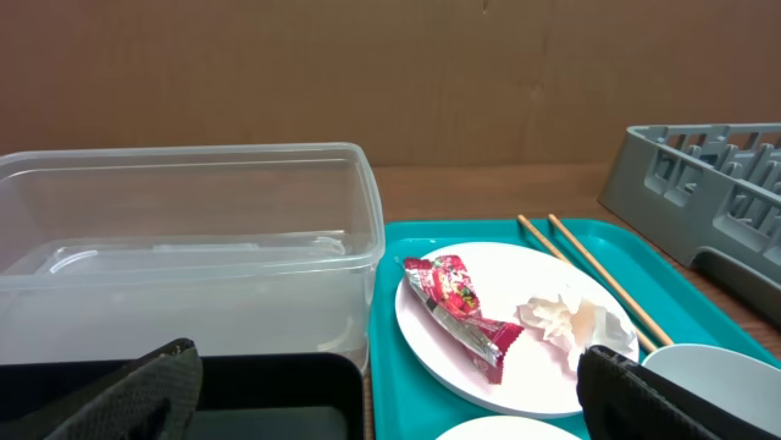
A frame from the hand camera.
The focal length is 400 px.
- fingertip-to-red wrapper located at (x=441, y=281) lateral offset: Right 0.043m
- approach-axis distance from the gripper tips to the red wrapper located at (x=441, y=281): 0.216m
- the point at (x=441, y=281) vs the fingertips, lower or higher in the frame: Higher
